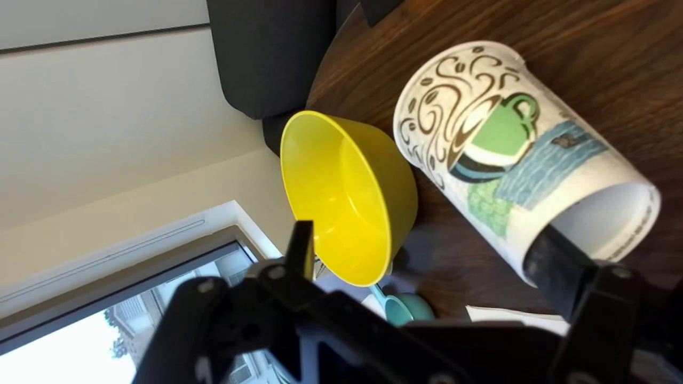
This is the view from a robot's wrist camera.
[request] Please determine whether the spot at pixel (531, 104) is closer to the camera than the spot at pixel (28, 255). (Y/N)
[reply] Y.
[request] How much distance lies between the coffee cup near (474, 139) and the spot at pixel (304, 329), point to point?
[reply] Roughly 11.9 centimeters.
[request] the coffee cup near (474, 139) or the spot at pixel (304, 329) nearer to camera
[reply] The spot at pixel (304, 329).
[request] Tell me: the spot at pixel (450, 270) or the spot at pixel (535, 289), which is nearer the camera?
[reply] The spot at pixel (535, 289).
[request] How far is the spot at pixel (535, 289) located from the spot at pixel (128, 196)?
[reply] Roughly 158.4 centimeters.
